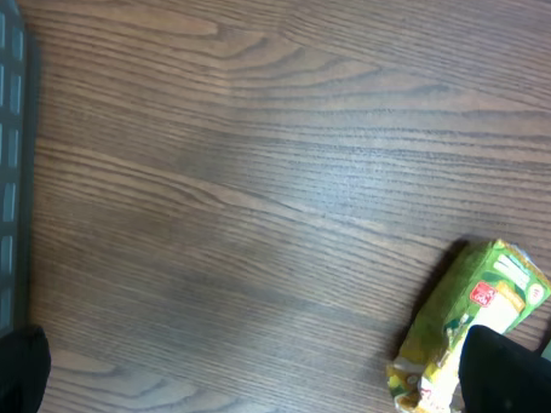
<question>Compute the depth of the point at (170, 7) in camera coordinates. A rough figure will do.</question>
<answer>~31 centimetres</answer>
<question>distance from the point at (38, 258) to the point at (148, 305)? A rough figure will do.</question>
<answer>~10 centimetres</answer>
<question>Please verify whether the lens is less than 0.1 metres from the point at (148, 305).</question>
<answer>no</answer>
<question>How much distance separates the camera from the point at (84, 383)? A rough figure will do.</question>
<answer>~31 centimetres</answer>
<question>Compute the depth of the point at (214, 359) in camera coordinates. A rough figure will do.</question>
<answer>~31 centimetres</answer>
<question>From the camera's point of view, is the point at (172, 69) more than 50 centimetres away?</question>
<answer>no</answer>
